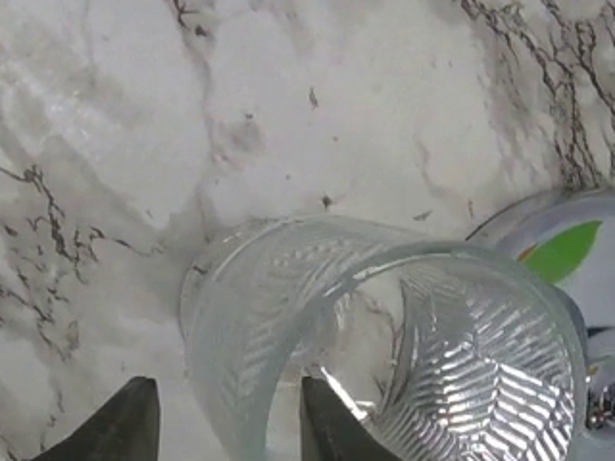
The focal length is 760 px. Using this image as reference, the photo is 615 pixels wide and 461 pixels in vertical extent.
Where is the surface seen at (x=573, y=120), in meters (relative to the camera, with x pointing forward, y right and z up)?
(0.284, 0.096, 0.040)

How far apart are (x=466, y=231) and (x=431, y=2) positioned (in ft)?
0.256

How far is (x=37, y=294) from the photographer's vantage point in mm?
217

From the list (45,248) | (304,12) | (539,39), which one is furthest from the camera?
(539,39)

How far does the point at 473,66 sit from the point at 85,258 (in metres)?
0.146

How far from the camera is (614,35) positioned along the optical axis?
0.288m

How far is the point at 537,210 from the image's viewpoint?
0.892 feet

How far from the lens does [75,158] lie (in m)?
0.220

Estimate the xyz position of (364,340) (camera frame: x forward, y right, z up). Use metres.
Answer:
(0.257, 0.019, -0.038)

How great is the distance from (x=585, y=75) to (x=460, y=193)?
0.066 metres

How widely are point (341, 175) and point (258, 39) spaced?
0.165ft

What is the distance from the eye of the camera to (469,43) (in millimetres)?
266

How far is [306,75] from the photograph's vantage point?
0.245 metres

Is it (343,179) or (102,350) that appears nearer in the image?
(102,350)

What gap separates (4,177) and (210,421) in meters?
0.097

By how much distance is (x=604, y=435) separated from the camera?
0.883ft

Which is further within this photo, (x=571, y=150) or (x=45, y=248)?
(x=571, y=150)

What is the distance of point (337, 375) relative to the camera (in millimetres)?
254

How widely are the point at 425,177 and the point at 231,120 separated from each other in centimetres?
7.1

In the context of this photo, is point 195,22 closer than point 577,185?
Yes

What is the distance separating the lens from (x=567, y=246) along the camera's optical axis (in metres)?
0.272

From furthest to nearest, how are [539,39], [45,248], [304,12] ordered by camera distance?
[539,39], [304,12], [45,248]

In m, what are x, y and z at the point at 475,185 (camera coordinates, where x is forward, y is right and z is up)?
(0.270, 0.059, 0.015)
